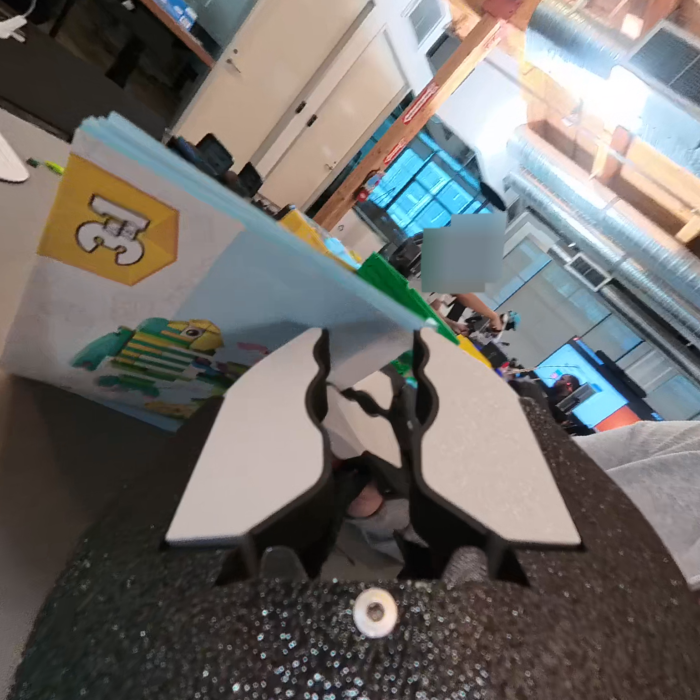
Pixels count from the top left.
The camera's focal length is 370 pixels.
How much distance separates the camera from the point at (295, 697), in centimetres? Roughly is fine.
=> 4 centimetres from the camera.
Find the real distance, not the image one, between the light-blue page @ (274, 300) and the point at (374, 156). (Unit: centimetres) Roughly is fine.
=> Straight line: 425 centimetres.
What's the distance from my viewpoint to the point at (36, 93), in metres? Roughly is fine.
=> That's 0.49 metres.
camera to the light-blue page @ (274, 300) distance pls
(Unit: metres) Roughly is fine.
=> That's 0.12 metres.
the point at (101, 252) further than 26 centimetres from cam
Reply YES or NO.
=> NO.
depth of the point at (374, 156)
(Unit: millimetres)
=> That's 3873 millimetres.
